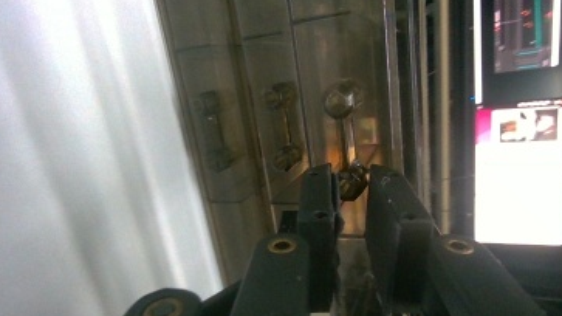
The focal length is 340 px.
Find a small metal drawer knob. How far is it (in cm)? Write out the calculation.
Position in the image: (350, 178)
Opposite edges: (342, 79), (349, 200)
Size in the image = √((349 − 342)² + (200 − 79)²) = 121 px
Real size ≈ 3.9 cm
Distance from the camera = focal length × real size ÷ size in the image = 340 × 3.9 ÷ 121 = 11.0 cm
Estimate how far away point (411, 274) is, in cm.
7.7
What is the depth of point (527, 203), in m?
1.672
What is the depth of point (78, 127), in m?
0.113
